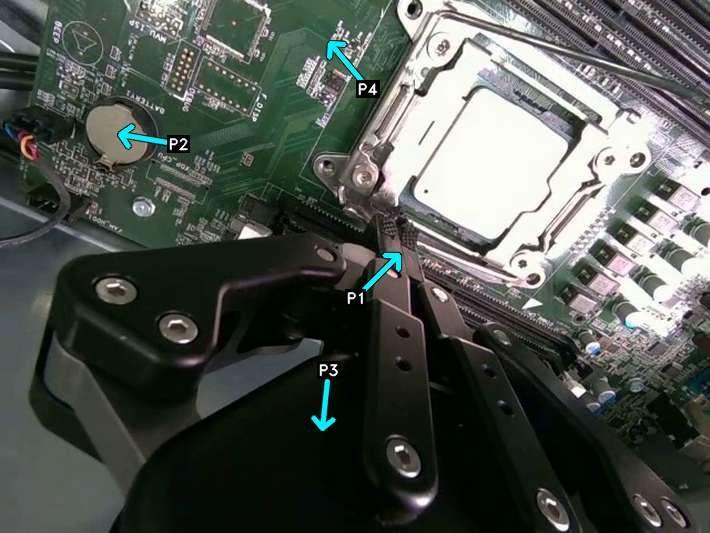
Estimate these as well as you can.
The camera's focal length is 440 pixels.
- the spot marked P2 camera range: 143 mm
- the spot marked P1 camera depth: 137 mm
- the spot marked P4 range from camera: 136 mm
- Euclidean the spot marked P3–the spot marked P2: 122 mm
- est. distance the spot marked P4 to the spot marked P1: 69 mm
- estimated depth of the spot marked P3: 72 mm
